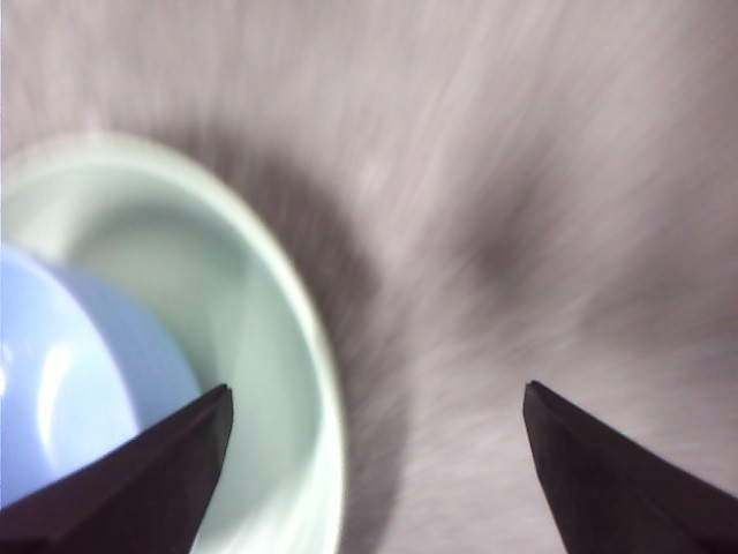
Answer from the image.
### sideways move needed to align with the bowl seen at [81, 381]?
My estimate is 11.4 cm to the left.

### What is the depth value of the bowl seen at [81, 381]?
Close to 19.9 cm.

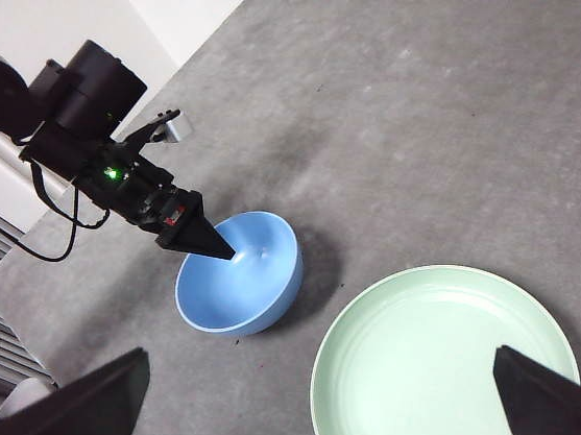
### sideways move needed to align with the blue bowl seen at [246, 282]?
My estimate is 7.9 cm to the left.

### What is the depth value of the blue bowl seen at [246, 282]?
Close to 49.6 cm.

